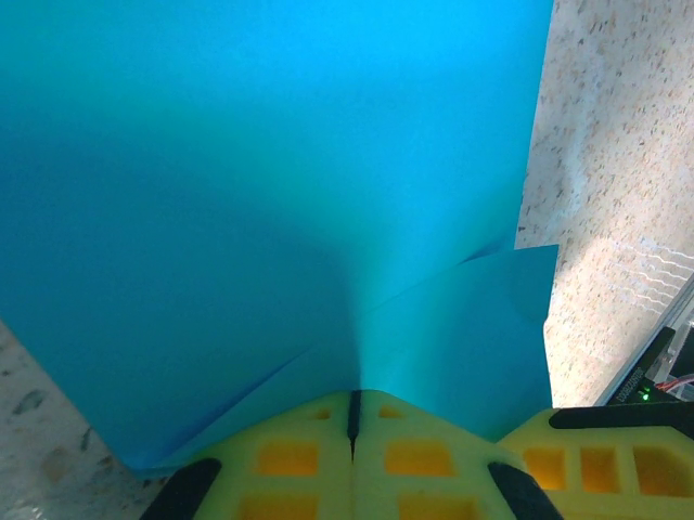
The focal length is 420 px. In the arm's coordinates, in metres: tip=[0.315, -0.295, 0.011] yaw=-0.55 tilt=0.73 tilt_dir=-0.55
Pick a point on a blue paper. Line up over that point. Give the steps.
Blue paper: at (232, 176)
Where the gripper would land: (347, 409)
Offset right in the picture ≈ -0.020 m
Offset up in the picture ≈ 0.058 m
Picture right, in the arm's axes = (cos(yaw), sin(yaw)) = (cos(-0.55), sin(-0.55)) = (0.853, -0.523)
Picture up, in the arm's axes = (-sin(yaw), cos(yaw)) = (0.523, 0.853)
Move = offset right * picture right + offset up * picture up = -0.020 * (0.853, -0.523) + 0.058 * (0.523, 0.853) = (0.013, 0.060) m
Target = tip + move = (0.315, -0.295) + (0.013, 0.060) = (0.328, -0.235) m
Distance to move = sqrt(0.013^2 + 0.060^2) = 0.061 m
Lined up before moving (within 0.02 m)? 0.061 >= 0.02, so no
